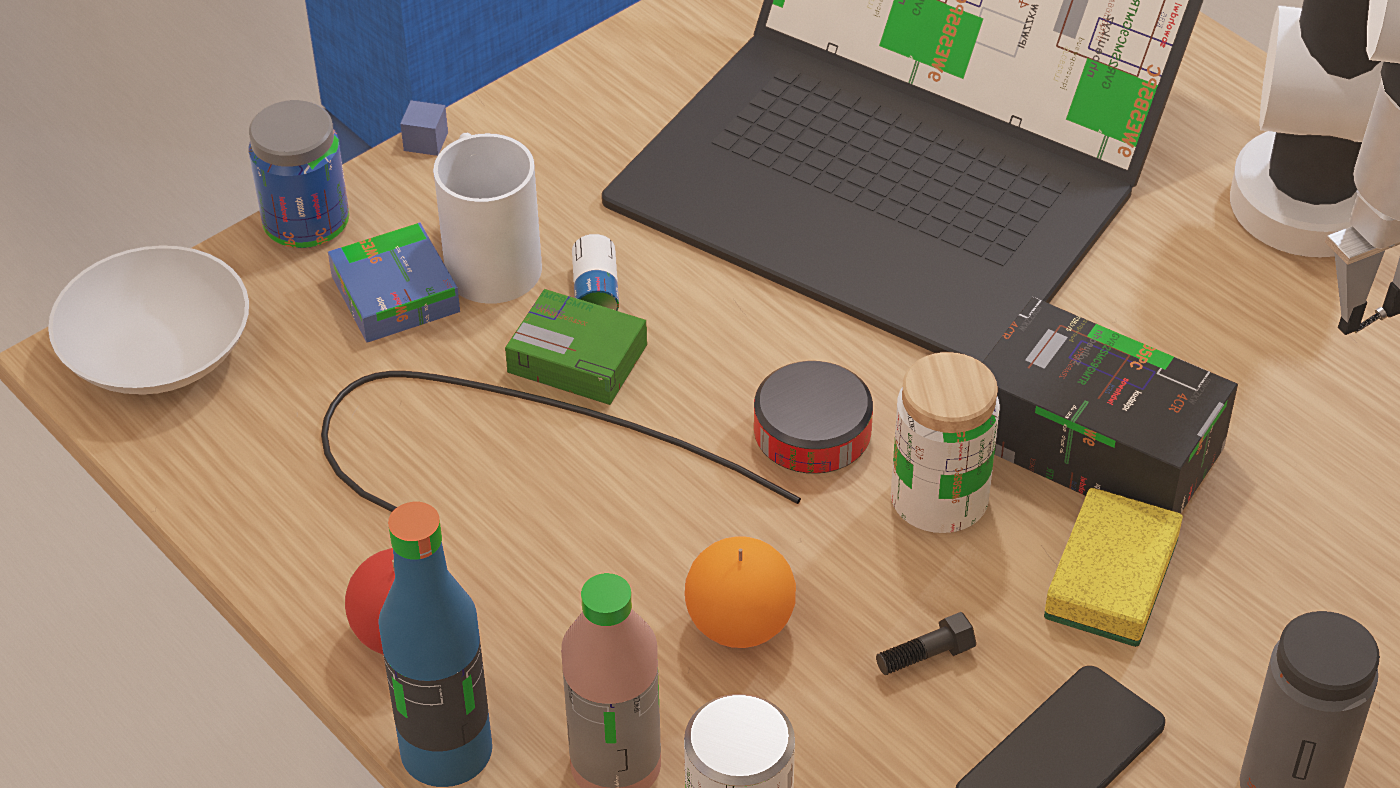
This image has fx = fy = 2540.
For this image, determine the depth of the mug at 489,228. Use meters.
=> roughly 1.87 m
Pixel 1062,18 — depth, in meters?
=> roughly 1.99 m
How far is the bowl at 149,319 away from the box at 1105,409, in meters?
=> roughly 0.72 m
